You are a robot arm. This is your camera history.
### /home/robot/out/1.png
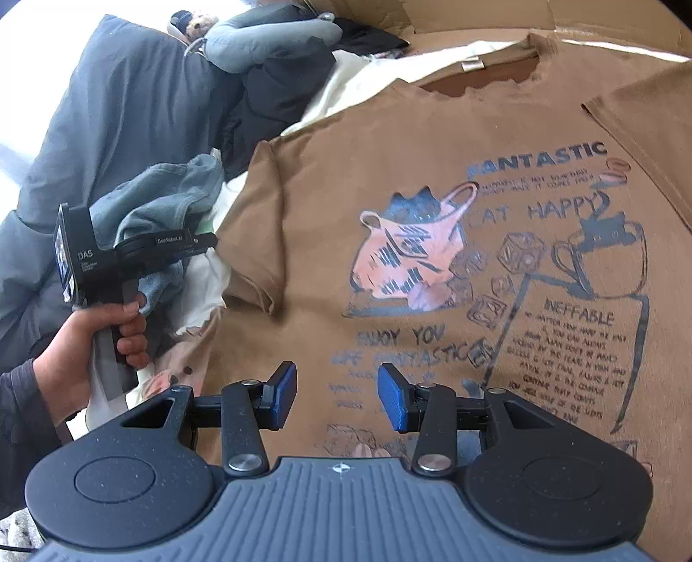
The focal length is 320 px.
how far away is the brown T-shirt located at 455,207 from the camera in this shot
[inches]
8.7

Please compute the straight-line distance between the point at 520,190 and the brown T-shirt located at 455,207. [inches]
2.1

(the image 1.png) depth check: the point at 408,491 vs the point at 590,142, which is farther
point at 590,142

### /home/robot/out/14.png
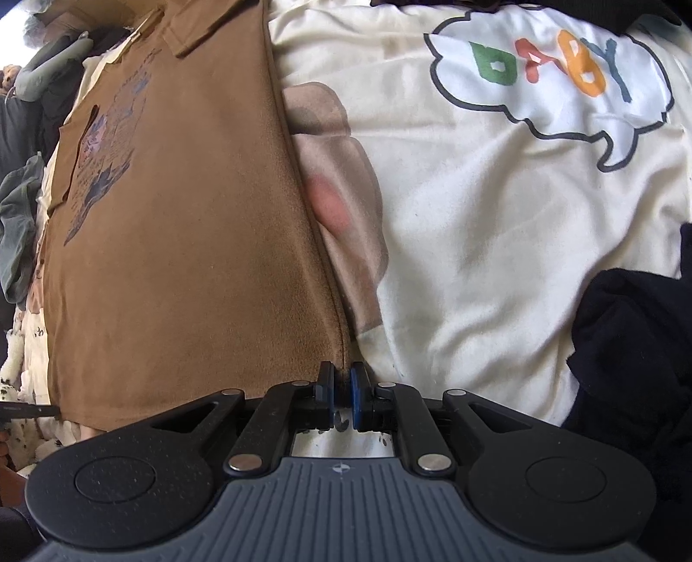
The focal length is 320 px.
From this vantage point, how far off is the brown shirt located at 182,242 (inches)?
8.2

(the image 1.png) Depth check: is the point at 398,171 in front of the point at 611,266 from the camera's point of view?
No

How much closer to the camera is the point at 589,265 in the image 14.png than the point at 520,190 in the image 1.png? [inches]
3.3

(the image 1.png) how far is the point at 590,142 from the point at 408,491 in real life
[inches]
10.3

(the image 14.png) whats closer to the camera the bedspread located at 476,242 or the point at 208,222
bedspread located at 476,242

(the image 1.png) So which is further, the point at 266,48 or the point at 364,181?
point at 266,48

